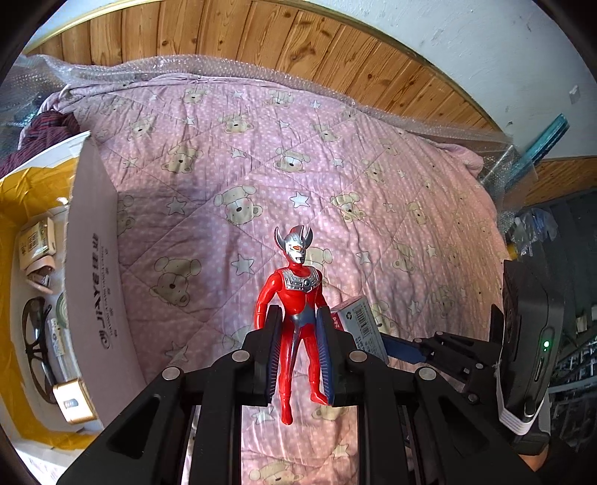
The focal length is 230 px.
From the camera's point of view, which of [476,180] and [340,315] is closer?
[340,315]

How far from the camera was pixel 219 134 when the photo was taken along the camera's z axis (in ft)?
1.109

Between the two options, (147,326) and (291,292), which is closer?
(291,292)

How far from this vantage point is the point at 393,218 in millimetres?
395

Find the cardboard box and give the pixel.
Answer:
[95, 284]

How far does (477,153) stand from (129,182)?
3.358ft

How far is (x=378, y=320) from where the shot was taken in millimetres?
306

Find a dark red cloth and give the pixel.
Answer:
(45, 127)

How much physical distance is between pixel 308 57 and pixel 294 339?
541 millimetres

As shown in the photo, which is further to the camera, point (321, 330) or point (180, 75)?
point (180, 75)

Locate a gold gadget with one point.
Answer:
[73,405]

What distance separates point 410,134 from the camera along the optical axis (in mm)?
568

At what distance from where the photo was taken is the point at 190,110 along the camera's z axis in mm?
336

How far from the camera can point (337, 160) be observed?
1.299 feet

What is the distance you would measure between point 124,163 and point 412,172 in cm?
59.4

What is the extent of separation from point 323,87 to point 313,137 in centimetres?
17.8

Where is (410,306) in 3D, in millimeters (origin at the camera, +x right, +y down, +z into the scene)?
(185, 89, 339)

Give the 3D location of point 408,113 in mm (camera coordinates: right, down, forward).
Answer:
(321, -408, 522)

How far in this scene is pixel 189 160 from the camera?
0.298 meters

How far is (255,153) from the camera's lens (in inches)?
13.53
